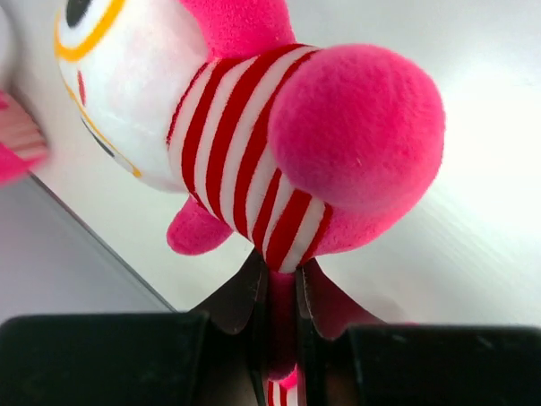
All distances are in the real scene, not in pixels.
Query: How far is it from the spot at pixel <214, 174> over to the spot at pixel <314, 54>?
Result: 1.7 inches
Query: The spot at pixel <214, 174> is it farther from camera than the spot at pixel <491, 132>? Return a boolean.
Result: false
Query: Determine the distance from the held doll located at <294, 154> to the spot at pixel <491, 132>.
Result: 6.9 inches
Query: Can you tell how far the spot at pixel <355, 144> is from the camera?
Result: 3.3 inches
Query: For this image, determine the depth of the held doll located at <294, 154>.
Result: 3.4 inches
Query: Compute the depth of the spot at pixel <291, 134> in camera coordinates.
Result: 3.4 inches
